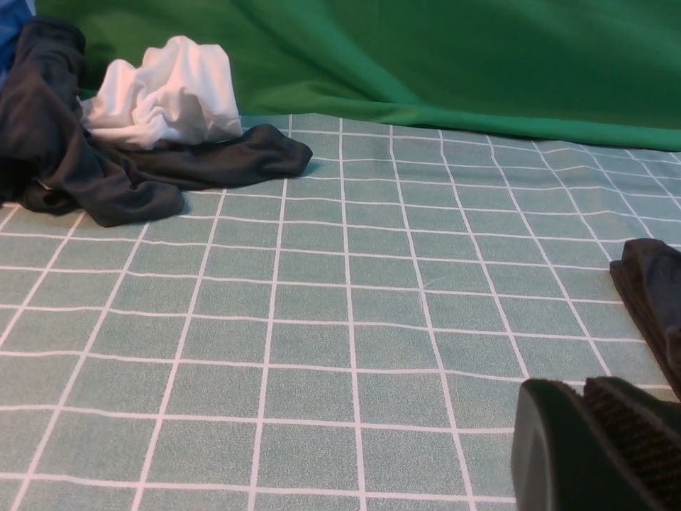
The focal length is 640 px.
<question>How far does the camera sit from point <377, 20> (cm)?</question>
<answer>Approximately 60.7 centimeters.</answer>
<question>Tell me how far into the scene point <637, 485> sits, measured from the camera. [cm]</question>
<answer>Approximately 8.8 centimeters.</answer>
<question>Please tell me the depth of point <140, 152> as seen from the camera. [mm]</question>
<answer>510 millimeters.</answer>
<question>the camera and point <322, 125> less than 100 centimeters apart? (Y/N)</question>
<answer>Y</answer>
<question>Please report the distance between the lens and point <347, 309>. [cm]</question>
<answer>The depth is 40.1 centimeters.</answer>
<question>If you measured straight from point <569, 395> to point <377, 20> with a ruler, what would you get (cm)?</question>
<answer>They're about 55.7 centimeters apart.</answer>
